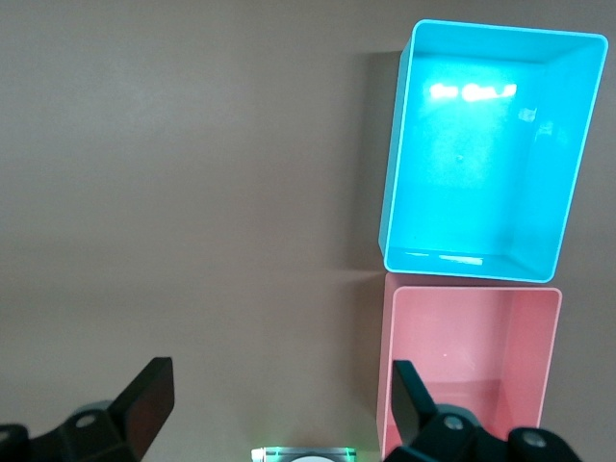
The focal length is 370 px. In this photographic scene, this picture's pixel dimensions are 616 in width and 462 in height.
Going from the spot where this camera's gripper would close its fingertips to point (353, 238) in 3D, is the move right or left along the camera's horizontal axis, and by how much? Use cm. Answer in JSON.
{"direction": "right", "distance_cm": 7.8}

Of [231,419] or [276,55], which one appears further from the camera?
[231,419]

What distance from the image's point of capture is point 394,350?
2.078ft

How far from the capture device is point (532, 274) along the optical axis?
0.503 metres

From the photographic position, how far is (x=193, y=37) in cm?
51.1

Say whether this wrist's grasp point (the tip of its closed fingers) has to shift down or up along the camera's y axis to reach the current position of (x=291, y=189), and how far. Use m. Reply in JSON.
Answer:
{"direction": "up", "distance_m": 0.125}

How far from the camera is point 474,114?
0.541 meters

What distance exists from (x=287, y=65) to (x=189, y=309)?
1.328 feet

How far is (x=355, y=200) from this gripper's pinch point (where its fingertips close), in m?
0.424

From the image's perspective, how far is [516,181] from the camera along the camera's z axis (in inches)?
22.08

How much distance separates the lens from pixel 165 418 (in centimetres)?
14.2

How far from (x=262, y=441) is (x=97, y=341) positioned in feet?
1.104

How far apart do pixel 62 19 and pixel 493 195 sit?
667mm

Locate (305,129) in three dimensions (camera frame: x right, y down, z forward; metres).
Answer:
(-0.007, -0.149, 0.540)

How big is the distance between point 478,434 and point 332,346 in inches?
21.18

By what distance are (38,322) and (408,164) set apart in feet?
2.133

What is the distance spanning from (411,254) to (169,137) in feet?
1.313

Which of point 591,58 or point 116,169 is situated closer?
point 591,58

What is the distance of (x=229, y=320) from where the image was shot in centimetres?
61.1

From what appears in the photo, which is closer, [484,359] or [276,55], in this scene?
[276,55]

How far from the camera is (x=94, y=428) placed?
10.3 cm

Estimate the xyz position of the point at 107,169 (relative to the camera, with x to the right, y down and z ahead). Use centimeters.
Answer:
(-30.4, -9.4, 55.4)

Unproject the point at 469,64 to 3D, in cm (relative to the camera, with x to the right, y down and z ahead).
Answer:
(22.6, -24.0, 52.5)

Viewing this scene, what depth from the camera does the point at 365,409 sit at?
652mm

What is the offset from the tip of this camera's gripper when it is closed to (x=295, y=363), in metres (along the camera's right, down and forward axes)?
(-0.015, 0.162, 0.466)
